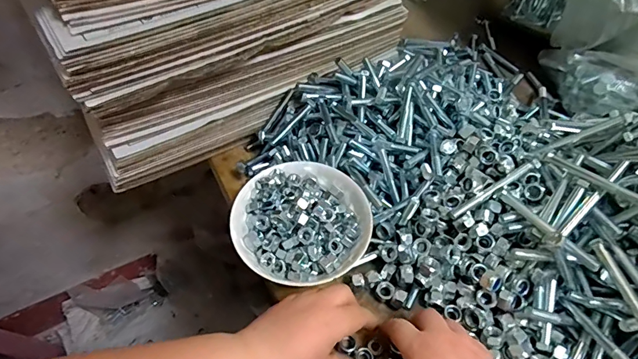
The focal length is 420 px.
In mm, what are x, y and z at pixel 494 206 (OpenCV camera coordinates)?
(172, 26, 409)

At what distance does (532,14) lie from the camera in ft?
2.015

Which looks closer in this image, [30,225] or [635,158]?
[635,158]

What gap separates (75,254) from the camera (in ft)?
2.942

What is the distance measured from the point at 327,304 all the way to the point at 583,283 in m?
0.250

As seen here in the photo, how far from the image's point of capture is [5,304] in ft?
2.893

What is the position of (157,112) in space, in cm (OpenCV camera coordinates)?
(-17.1, -7.0, 43.9)

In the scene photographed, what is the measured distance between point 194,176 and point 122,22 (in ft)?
1.851

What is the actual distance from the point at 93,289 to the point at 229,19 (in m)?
0.861

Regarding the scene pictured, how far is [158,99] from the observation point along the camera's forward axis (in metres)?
0.431

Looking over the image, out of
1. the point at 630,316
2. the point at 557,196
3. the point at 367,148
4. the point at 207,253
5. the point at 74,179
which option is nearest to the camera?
the point at 630,316

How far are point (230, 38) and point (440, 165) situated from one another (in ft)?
0.828

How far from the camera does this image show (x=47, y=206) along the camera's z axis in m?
0.757

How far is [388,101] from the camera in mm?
494

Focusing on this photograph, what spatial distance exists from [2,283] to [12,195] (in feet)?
0.859

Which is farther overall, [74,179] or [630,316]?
[74,179]

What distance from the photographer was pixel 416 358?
310 mm

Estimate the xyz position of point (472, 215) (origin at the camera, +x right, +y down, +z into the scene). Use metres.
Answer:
(0.152, 0.035, 0.413)

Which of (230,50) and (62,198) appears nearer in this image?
(230,50)

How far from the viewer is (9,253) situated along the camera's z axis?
2.707 feet

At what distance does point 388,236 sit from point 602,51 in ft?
1.317

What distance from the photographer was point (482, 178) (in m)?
0.421

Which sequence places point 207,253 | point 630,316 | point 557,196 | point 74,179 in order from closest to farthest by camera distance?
point 630,316
point 557,196
point 74,179
point 207,253
